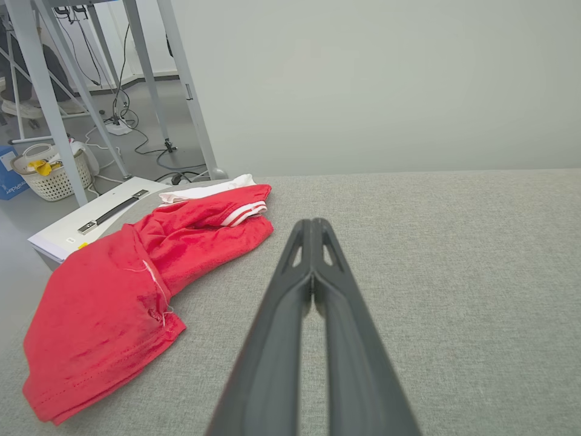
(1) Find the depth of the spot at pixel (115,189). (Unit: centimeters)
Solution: Close to 83.0 centimeters.
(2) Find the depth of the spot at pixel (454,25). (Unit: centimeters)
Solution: Close to 45.7 centimeters.
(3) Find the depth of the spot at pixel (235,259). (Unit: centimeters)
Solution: Close to 30.9 centimeters.
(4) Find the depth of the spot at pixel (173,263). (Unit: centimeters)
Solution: Close to 28.5 centimeters.
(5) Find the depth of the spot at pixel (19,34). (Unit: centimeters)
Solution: Close to 70.0 centimeters.
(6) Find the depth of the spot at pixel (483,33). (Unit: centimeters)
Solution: Close to 45.5 centimeters.
